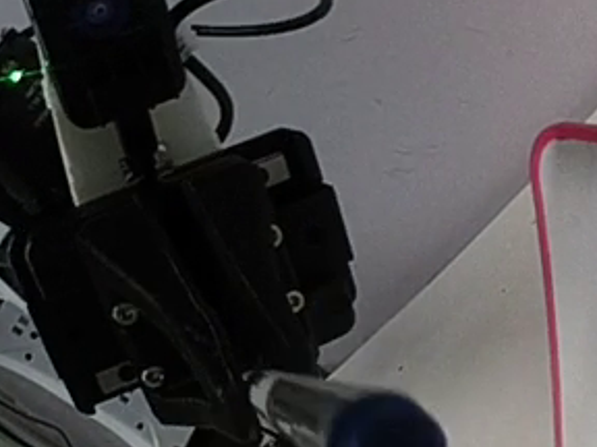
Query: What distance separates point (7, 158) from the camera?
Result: Point (7, 158) sits 0.255 m from the camera.
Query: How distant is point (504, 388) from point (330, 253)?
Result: As the crow flies, point (330, 253) to point (504, 388) is 0.406 m.
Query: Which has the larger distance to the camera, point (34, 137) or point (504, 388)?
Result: Of point (34, 137) and point (504, 388), the more remote from the camera is point (504, 388).
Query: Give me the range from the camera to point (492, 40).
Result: From the lens, point (492, 40) is about 0.691 m away.
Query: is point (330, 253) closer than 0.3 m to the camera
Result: Yes
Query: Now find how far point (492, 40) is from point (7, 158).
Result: Taking depth into account, point (7, 158) and point (492, 40) are 0.557 m apart.
